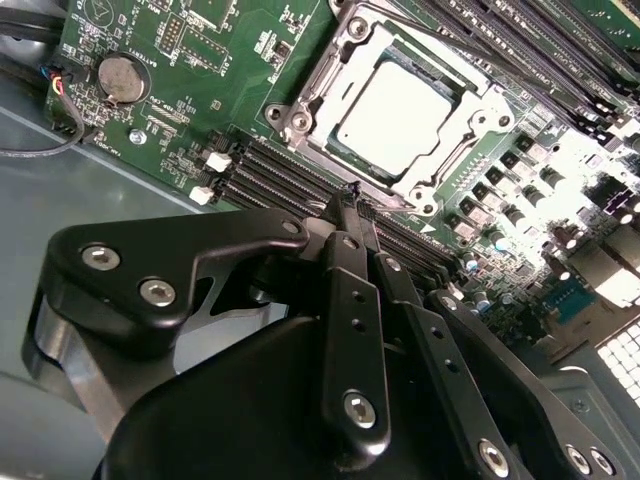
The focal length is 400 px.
Prompt: the round coin battery at column 119, row 78 how wide
A rough figure will do.
Response: 23 mm.

Prompt: Depth estimate for the round coin battery at column 119, row 78, please. A rough figure will do.
Response: 176 mm.

Prompt: I need the actual distance from the green board at column 191, row 60 to the silver cover at column 471, row 105, not the on-screen one. A rough figure will do.
Response: 128 mm.

